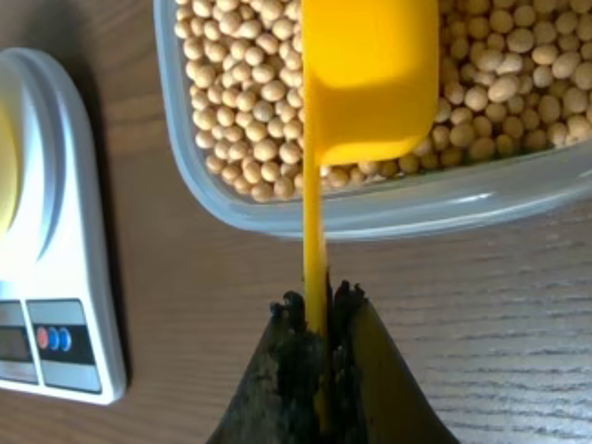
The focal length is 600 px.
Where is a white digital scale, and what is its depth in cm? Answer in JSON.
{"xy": [46, 318], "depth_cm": 35.6}
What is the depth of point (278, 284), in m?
0.269
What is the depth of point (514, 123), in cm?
16.4
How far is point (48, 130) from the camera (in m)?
0.332
